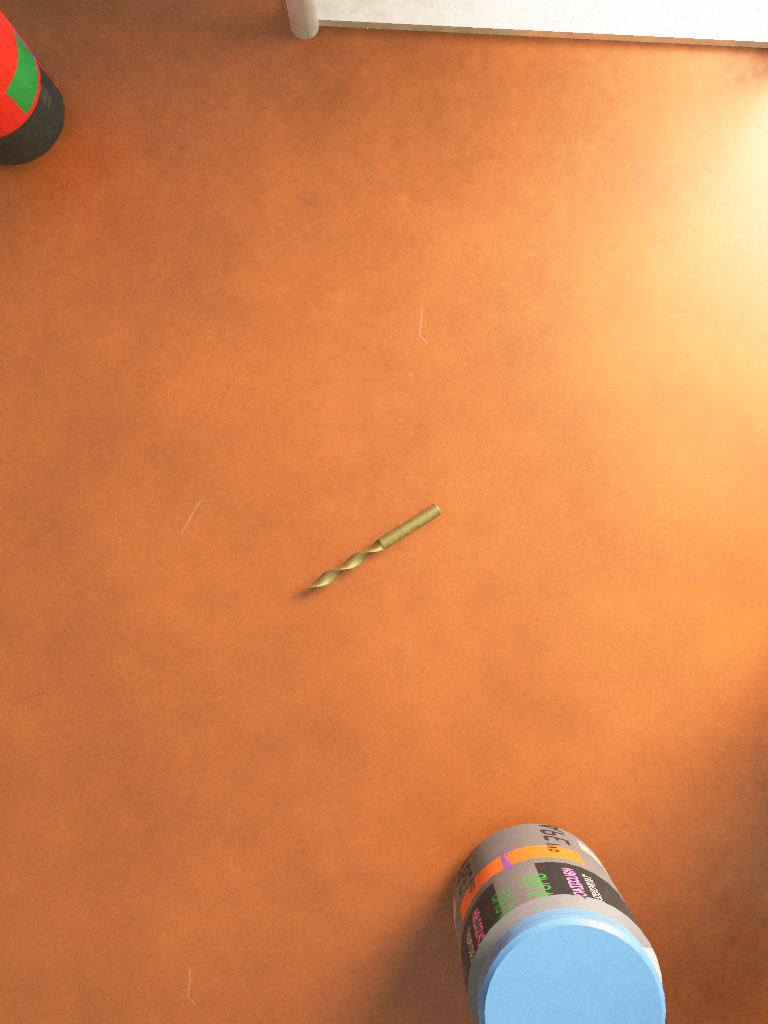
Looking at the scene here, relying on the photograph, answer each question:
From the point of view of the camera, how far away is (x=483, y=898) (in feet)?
1.641

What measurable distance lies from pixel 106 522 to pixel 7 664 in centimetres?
8.7

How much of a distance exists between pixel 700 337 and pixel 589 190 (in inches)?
3.64

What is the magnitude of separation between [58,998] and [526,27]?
0.538 metres

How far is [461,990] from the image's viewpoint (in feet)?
1.886

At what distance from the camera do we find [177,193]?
57.3 cm

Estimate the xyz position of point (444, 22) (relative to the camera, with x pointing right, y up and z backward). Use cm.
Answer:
(3.0, 24.2, -56.5)

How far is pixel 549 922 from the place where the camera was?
0.446 meters

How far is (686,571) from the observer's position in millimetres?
574

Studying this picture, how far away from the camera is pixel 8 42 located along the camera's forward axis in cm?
48.4

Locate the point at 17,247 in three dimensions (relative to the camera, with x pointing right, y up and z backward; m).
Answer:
(-0.184, 0.133, -0.573)

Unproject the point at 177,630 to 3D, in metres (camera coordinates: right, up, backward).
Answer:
(-0.104, -0.060, -0.574)

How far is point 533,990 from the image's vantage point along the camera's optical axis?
445mm

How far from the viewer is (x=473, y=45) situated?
1.879 feet

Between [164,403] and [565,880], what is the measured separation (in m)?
0.296

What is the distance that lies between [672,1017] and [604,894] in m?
0.145

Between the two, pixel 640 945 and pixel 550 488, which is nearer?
pixel 640 945

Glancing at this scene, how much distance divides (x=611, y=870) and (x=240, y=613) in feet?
0.745

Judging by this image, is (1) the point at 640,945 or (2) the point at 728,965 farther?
(2) the point at 728,965

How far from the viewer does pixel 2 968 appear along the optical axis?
0.575m
